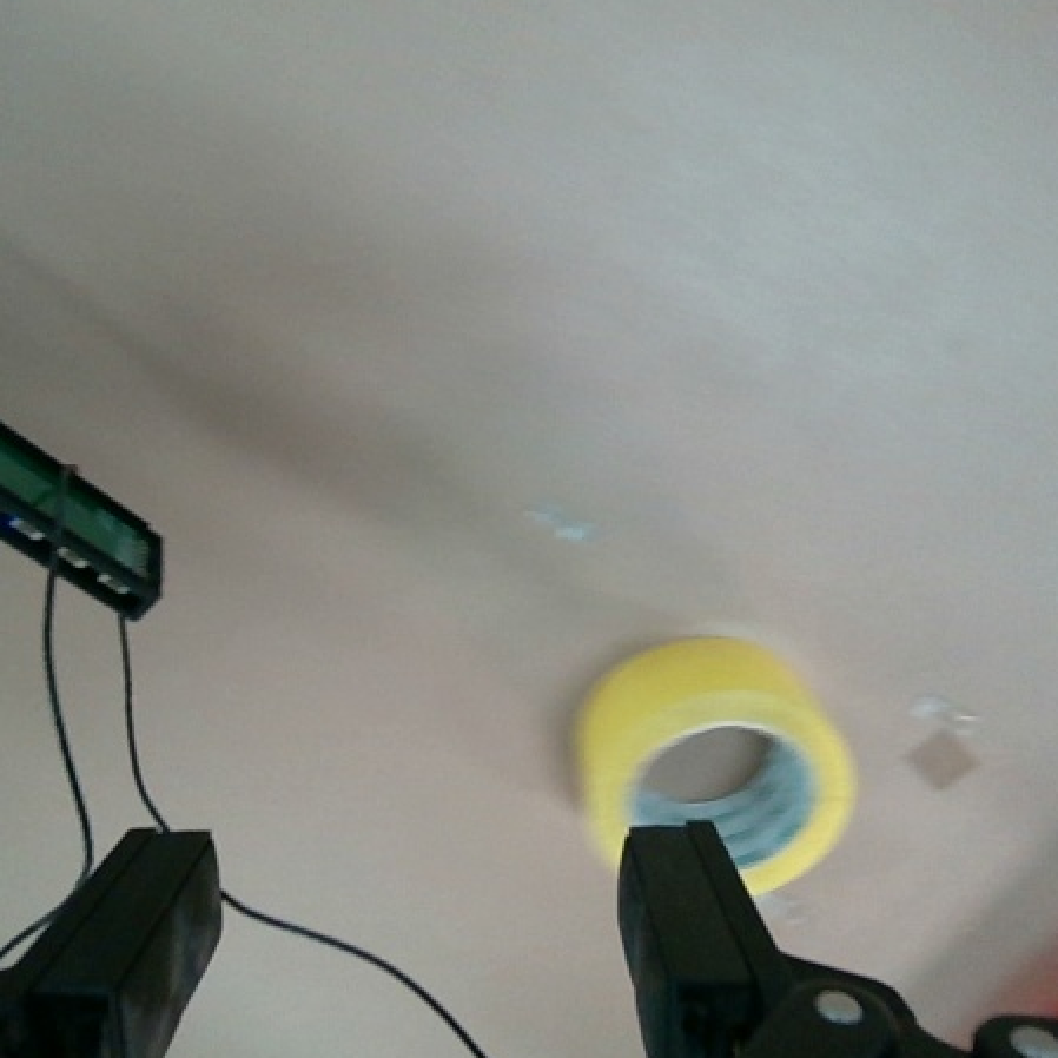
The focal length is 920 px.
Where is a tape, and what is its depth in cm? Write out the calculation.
Position in the image: (689, 686)
Endpoints: (579, 731), (854, 787)
Size in the image = sqrt((854 - 579)**2 + (787 - 731)**2) = 281 px
Physical size ~ 12.1 cm
Depth = focal length * physical size / size in the image = 920 * 12.1 / 281 = 39.6 cm
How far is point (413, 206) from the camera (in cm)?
34.9
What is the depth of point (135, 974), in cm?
11.5
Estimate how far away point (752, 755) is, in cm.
43.7
